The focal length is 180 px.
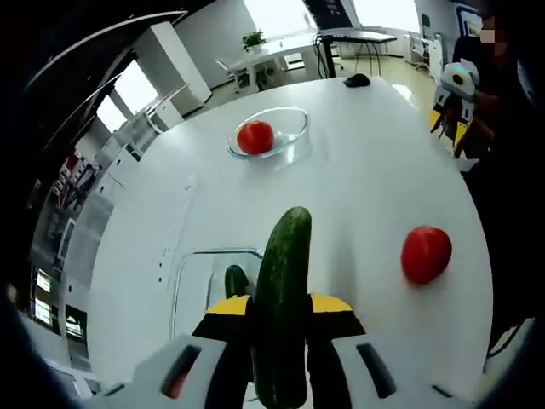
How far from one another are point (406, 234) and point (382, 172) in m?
0.115

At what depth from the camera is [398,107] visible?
0.342 meters

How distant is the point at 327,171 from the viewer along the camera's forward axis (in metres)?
0.301

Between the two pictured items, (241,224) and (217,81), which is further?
(217,81)

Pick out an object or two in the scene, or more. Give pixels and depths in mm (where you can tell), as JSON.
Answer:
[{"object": "long dark green cucumber", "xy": [283, 290], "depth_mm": 93}, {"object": "loose tomato", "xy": [425, 253], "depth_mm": 136}, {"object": "potted plant", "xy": [254, 38]}, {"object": "clear rectangular container", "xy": [189, 278]}, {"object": "white table", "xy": [366, 170], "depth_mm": 276}, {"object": "round glass bowl", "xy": [293, 135]}]

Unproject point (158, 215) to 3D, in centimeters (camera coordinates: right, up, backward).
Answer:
(-31.4, -1.9, -39.9)

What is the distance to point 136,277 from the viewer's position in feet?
1.036

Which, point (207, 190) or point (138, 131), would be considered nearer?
point (207, 190)

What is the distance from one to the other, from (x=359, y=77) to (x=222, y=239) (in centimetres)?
62.2

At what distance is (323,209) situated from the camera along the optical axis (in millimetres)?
266

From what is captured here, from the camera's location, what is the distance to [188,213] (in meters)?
0.358

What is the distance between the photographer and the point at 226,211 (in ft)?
1.064

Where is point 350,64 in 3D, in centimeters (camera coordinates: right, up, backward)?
(146.2, 291.3, -257.0)

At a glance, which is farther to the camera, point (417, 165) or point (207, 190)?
point (207, 190)

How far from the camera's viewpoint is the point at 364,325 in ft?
0.539

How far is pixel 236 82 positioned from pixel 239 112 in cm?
193.3

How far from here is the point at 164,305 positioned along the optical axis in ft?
0.841

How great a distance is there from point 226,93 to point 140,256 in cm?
391.9
